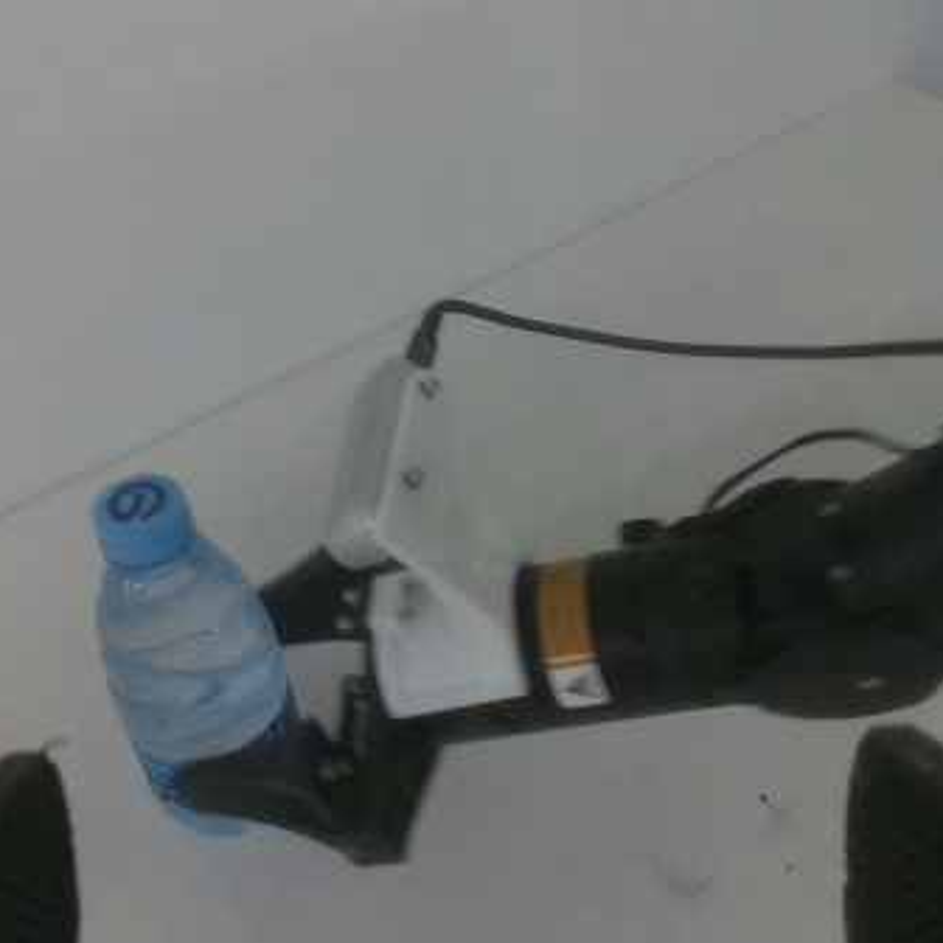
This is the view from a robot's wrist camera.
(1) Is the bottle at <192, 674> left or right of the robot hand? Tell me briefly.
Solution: Left, judging by the image.
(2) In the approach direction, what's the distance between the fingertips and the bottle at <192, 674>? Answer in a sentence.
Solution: The bottle at <192, 674> is 11.3 inches ahead.
